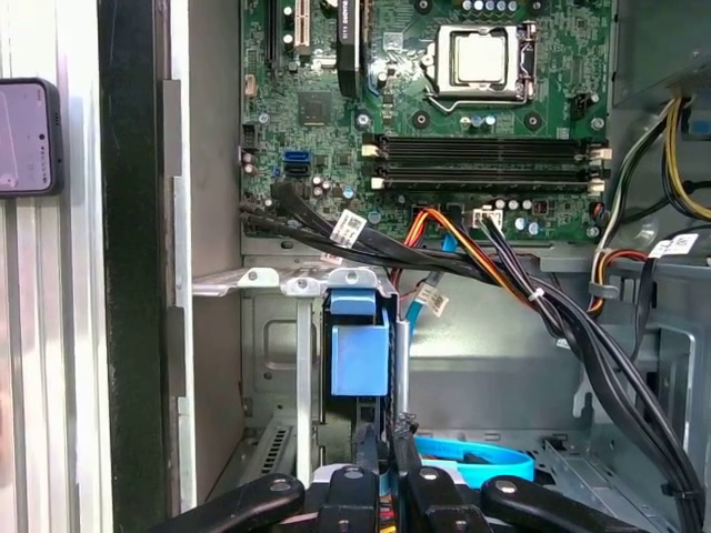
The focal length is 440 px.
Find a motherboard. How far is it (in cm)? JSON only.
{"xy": [391, 108], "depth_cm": 29.2}
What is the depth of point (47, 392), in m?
0.327
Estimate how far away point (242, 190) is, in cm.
29.5
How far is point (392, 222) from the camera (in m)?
0.297
